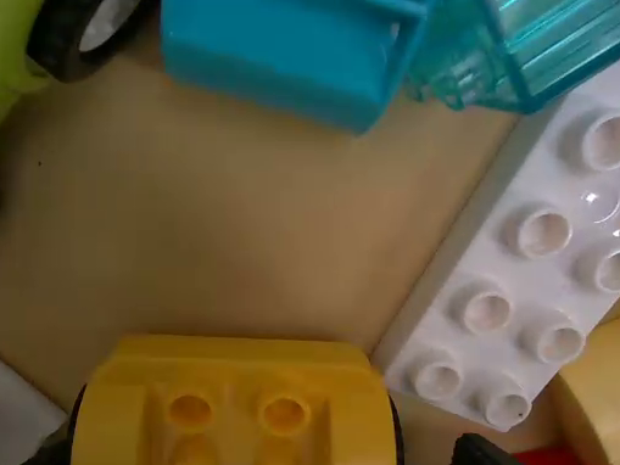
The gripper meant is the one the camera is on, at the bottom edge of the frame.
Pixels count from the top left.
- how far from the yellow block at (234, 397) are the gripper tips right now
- 0.023 m
